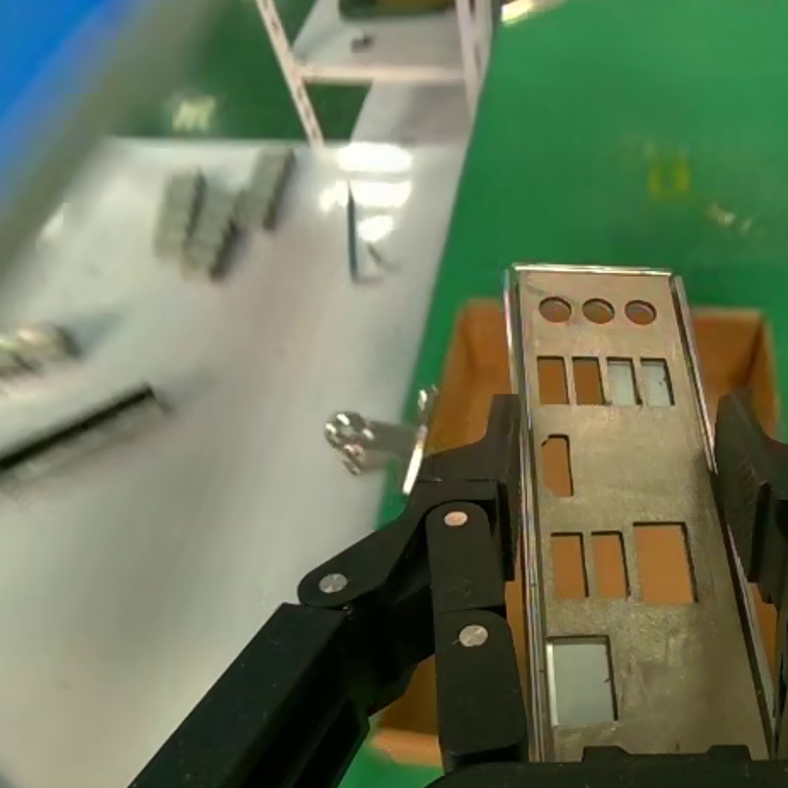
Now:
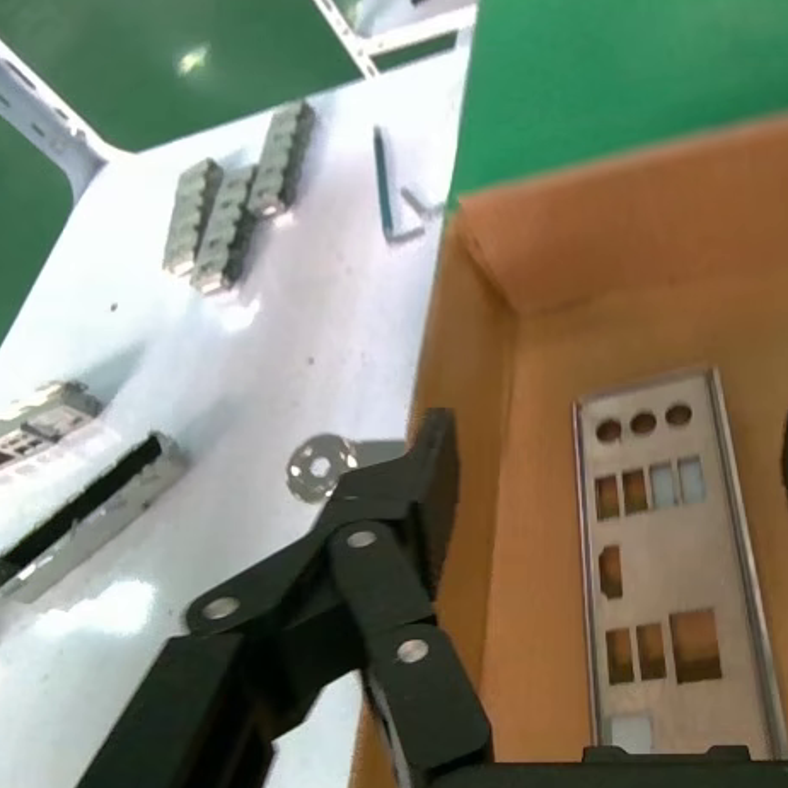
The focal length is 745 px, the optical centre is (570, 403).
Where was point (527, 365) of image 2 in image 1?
[483, 398]
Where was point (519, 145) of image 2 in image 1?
[488, 265]
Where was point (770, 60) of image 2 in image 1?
[638, 258]
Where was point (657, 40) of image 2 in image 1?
[579, 223]
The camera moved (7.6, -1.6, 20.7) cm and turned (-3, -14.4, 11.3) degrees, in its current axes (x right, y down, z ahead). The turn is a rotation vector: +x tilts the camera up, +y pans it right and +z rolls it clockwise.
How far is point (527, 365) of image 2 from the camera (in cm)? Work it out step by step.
In image 1: (483, 398)
Lens distortion: small
Corrected for the turn = (483, 398) rotated by (3, 14.4, -11.3) degrees = (667, 358)
Shift in x = 667 - 527 = 140 px
Pixels from centre = 667 - 570 = 97 px
Depth = (focal length · move right - pixels from centre · move ahead) / shift = (745 · 7.6 - 97 · 20.7) / 140 = (5662 - 2007.9) / 140 = 3654.1 / 140 = 26.1 cm
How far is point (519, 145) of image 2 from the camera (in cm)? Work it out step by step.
In image 1: (488, 265)
Lens distortion: small
Corrected for the turn = (488, 265) rotated by (3, 14.4, -11.3) degrees = (645, 225)
Shift in x = 645 - 519 = 126 px
Pixels from centre = 645 - 570 = 75 px
Depth = (focal length · move right - pixels from centre · move ahead) / shift = (745 · 7.6 - 75 · 20.7) / 126 = (5662 - 1552.5) / 126 = 4109.5 / 126 = 32.6 cm
